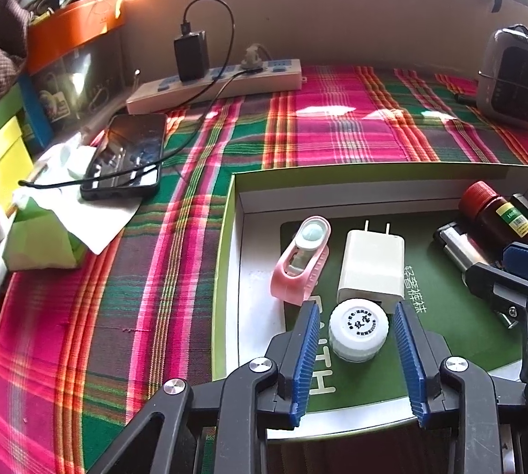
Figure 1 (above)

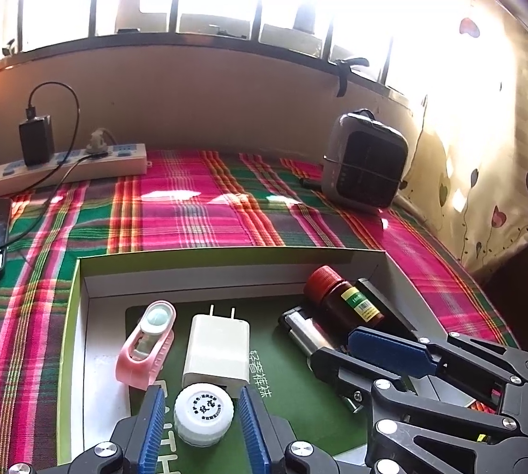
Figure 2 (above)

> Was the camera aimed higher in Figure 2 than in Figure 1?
Yes.
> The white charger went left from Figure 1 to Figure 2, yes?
Yes.
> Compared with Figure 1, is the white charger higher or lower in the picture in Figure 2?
Lower.
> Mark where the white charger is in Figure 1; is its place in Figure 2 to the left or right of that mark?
Left.
